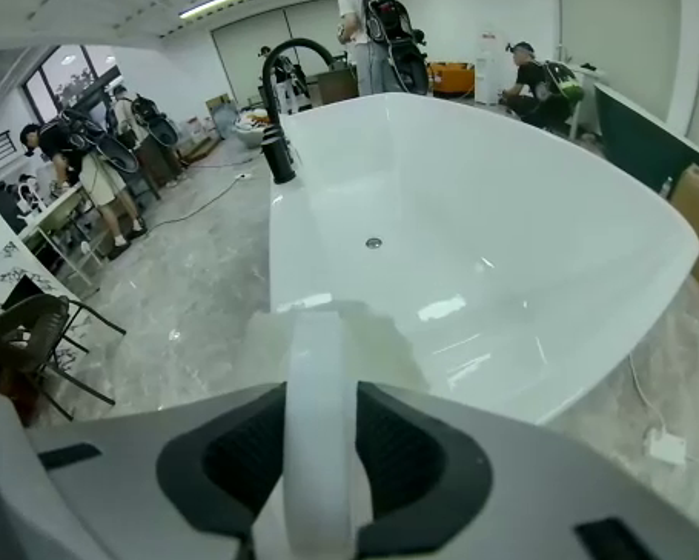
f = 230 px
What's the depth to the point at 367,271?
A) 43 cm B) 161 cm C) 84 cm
C) 84 cm
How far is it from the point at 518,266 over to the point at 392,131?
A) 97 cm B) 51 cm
A) 97 cm
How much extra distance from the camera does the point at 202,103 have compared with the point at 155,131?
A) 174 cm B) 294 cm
A) 174 cm
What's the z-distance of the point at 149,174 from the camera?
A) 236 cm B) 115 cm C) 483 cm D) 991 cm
A) 236 cm
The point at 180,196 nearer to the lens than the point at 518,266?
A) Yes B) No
B) No
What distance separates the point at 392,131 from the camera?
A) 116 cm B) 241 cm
A) 116 cm
